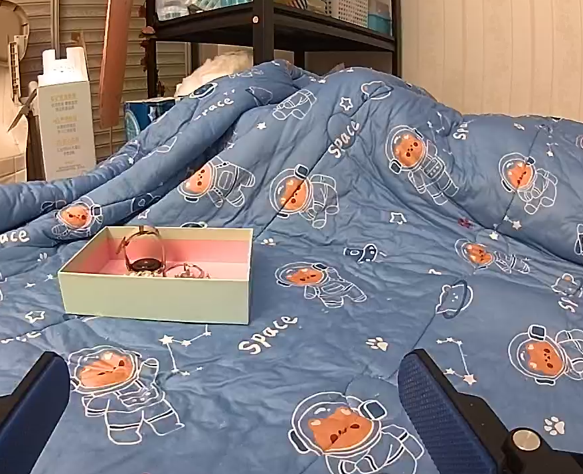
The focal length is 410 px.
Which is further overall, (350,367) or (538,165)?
(538,165)

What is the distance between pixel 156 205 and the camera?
59.8 centimetres

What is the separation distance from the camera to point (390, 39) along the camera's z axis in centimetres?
134.6

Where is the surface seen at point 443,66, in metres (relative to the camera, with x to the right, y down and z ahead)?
(0.576, -0.615, 1.355)

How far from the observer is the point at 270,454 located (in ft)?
0.81

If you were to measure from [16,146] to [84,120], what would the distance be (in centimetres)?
70.2

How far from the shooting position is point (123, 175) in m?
0.58

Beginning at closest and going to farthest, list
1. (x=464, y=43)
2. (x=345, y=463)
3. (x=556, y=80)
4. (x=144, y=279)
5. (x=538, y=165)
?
(x=345, y=463) → (x=144, y=279) → (x=538, y=165) → (x=556, y=80) → (x=464, y=43)

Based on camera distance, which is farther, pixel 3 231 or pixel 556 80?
pixel 556 80

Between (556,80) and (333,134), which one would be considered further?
(556,80)

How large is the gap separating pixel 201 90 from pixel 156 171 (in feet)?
0.76

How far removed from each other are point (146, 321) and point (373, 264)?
29.6 cm

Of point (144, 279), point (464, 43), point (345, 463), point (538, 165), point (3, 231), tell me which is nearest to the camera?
point (345, 463)

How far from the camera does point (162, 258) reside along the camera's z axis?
502mm

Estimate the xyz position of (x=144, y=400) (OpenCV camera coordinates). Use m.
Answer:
(-0.108, 0.125, 0.279)

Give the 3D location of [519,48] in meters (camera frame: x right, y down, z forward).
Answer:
(0.804, -0.629, 1.151)

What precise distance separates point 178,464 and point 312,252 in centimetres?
37.4

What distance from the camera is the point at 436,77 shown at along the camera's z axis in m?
1.39

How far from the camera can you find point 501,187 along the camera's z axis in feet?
1.86

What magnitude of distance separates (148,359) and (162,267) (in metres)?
0.18

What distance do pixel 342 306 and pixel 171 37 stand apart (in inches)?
39.72

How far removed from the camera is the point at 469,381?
0.32 m

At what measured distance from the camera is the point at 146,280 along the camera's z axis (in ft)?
1.22
